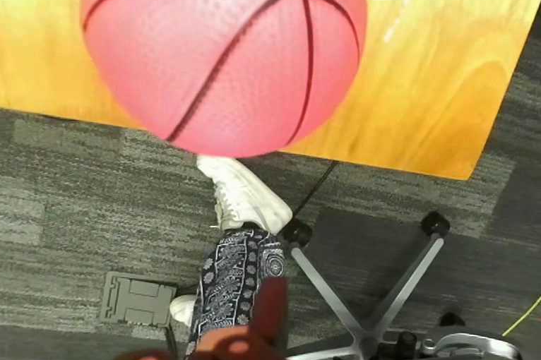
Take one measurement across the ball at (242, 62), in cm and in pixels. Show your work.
Physical size ≈ 10.5 cm
Opposite edges: (93, 62), (358, 62)
Apparent size = 358 - 93 = 265 px
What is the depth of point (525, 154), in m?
1.503
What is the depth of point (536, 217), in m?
1.626
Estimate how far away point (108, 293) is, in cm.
140.2
